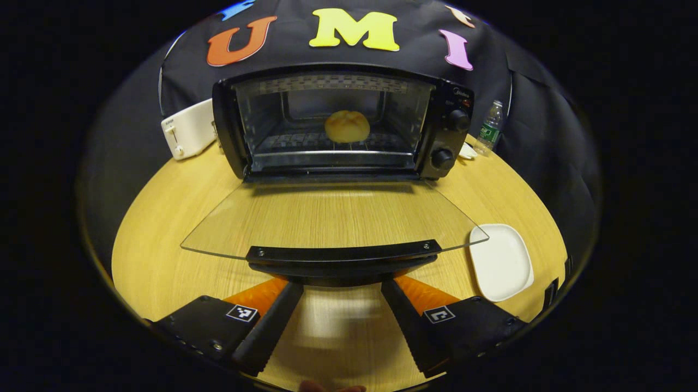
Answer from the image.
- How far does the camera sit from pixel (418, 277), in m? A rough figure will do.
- 0.15 m
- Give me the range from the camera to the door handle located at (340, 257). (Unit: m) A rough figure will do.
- 0.10 m
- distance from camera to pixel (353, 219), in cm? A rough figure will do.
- 20 cm
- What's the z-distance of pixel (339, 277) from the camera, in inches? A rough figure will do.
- 4 in
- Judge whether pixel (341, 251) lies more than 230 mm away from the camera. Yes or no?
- no
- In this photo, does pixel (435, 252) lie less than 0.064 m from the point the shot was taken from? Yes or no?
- no
